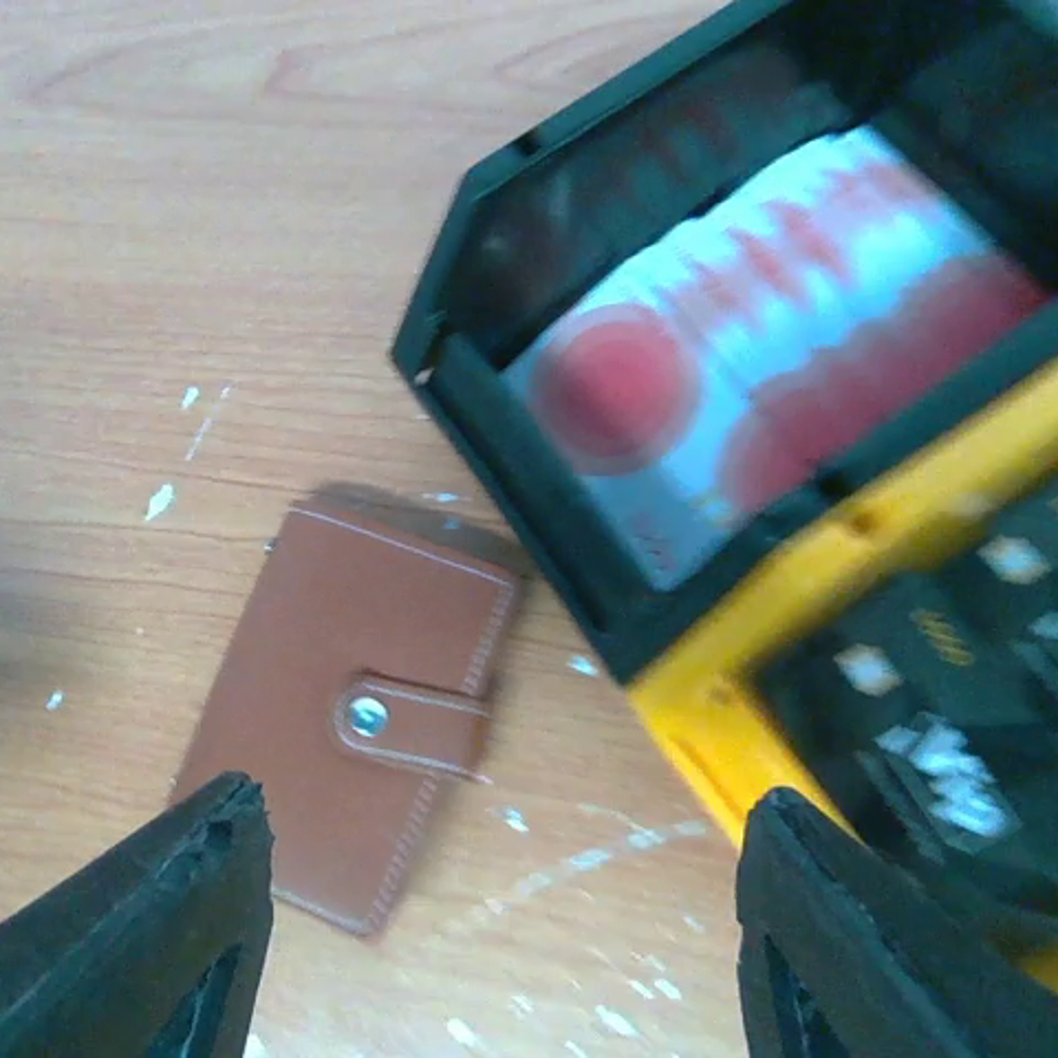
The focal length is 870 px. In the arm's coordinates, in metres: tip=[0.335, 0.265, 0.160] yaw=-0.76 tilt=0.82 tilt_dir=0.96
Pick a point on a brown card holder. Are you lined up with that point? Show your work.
Brown card holder: pixel (349, 706)
Going straight down, the gripper lands at: (603, 819)
Gap right in the image: about -0.069 m
Gap up in the image: about 0.030 m
Image right, in the arm's axes = (cos(yaw), sin(yaw)) = (cos(-0.76), sin(-0.76)) = (0.725, -0.689)
Image up, in the arm's axes = (-sin(yaw), cos(yaw)) = (0.689, 0.725)
Move = gap right * image right + gap up * image up = -0.069 * (0.725, -0.689) + 0.030 * (0.689, 0.725) = (-0.029, 0.069) m
Goal = tip + move = (0.335, 0.265) + (-0.029, 0.069) = (0.306, 0.334) m
Distance to move = sqrt((-0.029)^2 + 0.069^2) = 0.075 m
Lined up (within 0.02 m)? 0.075 >= 0.02, so no
